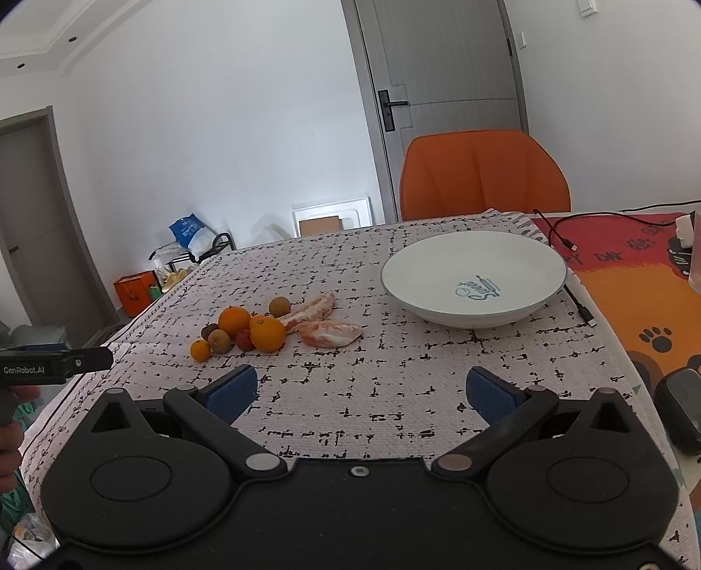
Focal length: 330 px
What's the depth of the spot at column 389, row 79 in this frame? Reply in plain English.
=> Looking through the camera, the spot at column 389, row 79 is about 1.47 metres away.
Which is the more distant of the spot at column 267, row 71 and the spot at column 373, row 364? Reply in plain English.
=> In terms of distance to the camera, between the spot at column 267, row 71 and the spot at column 373, row 364 the larger belongs to the spot at column 267, row 71.
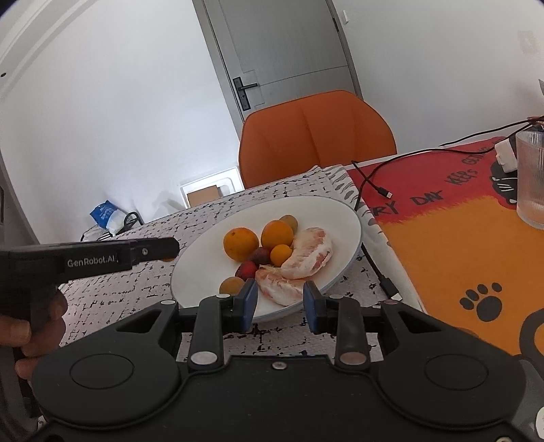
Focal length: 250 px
What's the depth of the spot at column 313, row 117 in this frame? Reply in plain English.
=> Looking through the camera, the spot at column 313, row 117 is about 0.75 metres away.
Which is the more distant of the spot at column 175, row 69 and the spot at column 200, row 381? Reply in plain English.
=> In terms of distance to the camera, between the spot at column 175, row 69 and the spot at column 200, row 381 the larger belongs to the spot at column 175, row 69.
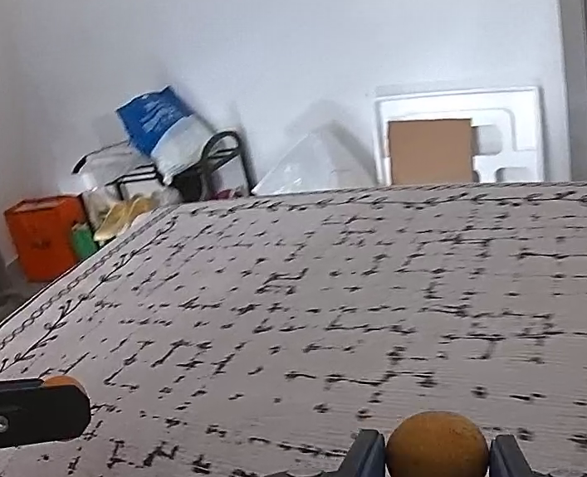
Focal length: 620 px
What's the depth of the spot at column 142, row 2 in this frame? Reply in plain English.
=> Looking through the camera, the spot at column 142, row 2 is about 1.95 metres away.
Which is the more distant of the spot at column 469, row 230 and the spot at column 110, row 169? Reply in plain English.
=> In terms of distance to the camera, between the spot at column 469, row 230 and the spot at column 110, row 169 the larger belongs to the spot at column 110, row 169.
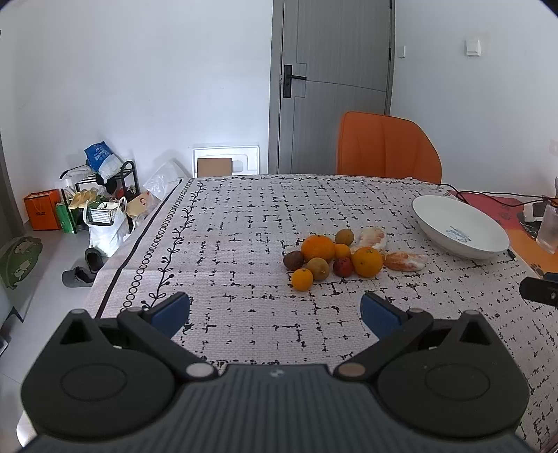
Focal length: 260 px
What's the depth of the spot at column 240, row 348 in this frame? Reply in plain English.
=> Looking through the camera, the spot at column 240, row 348 is about 0.21 metres away.
Which is the more distant of the spot at column 248, row 353 and the spot at column 240, row 155? Reply in plain English.
=> In terms of distance to the camera, between the spot at column 248, row 353 and the spot at column 240, row 155 the larger belongs to the spot at column 240, row 155.
